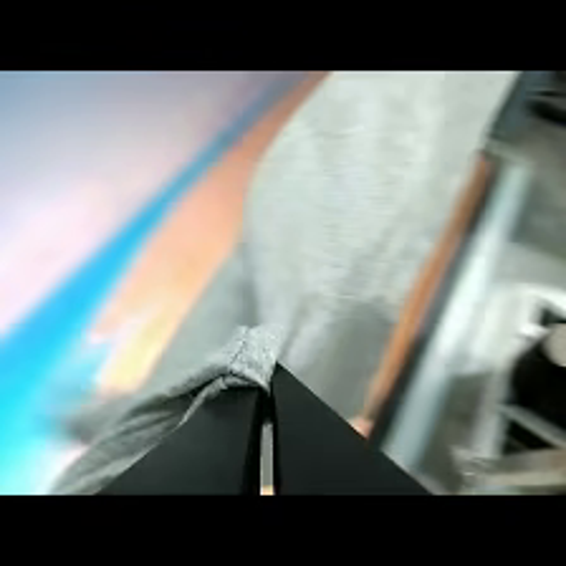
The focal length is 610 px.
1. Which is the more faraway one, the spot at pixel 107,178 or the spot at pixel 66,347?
spot at pixel 107,178
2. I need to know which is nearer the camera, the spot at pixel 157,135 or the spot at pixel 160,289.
spot at pixel 160,289
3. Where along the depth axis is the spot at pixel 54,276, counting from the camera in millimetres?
740
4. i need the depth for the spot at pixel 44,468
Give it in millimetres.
611
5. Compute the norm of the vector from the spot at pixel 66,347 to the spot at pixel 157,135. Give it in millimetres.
387
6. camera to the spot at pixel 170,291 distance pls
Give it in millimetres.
772
